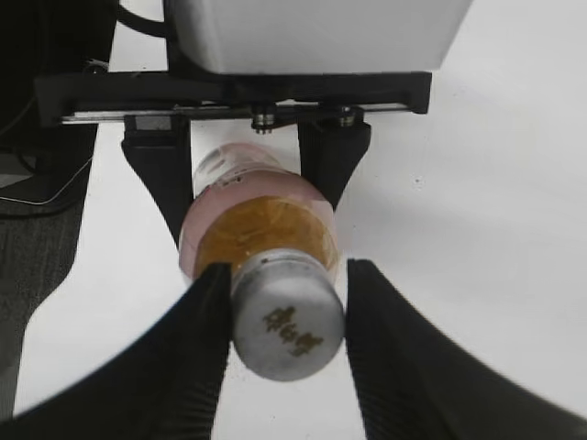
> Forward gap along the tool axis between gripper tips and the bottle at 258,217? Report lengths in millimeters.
About 29 millimetres
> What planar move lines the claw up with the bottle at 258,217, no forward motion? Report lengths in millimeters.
10 millimetres left, 10 millimetres up
